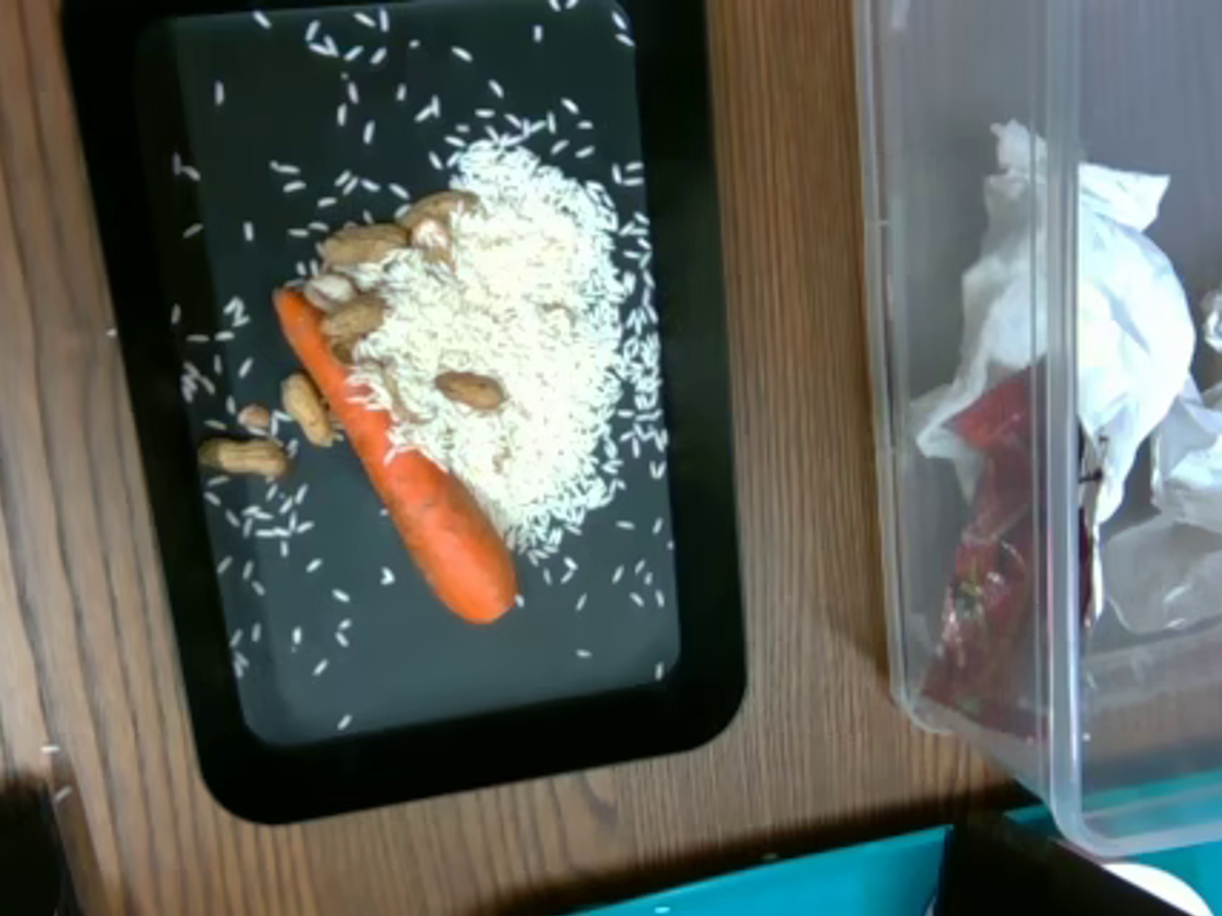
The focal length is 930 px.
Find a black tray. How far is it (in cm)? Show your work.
Position in the image: (450, 705)
Edges: (135, 414), (726, 373)
Size in pixels = sqrt((726 - 135)**2 + (414 - 373)**2) = 592 px
Actual size ~ 20.5 cm
Depth = focal length * actual size / size in pixels = 930 * 20.5 / 592 = 32.2 cm
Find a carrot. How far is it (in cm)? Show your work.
Position in the image: (456, 548)
Edges: (284, 290), (500, 614)
Size in pixels = sqrt((500 - 284)**2 + (614 - 290)**2) = 389 px
Actual size ~ 12.8 cm
Depth = focal length * actual size / size in pixels = 930 * 12.8 / 389 = 30.6 cm
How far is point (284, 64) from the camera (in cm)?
29.5
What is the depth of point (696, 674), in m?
0.359
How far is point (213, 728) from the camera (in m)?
0.329
